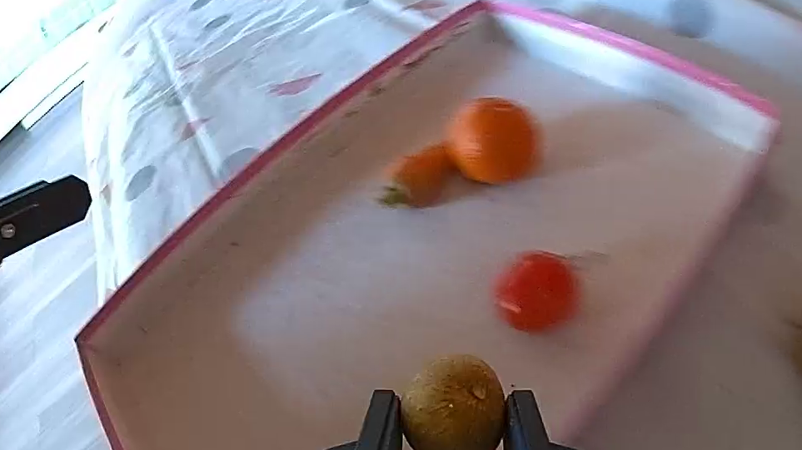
Prompt: In which direction, right or left, would the red tomato located at (538, 290) travel across the frame if it were taken away from the middle?
Response: right

Prompt: In a left-to-right mirrored copy of this picture, which half holds the part of the pink-rimmed tray located at (242, 350): right or left?
Response: right

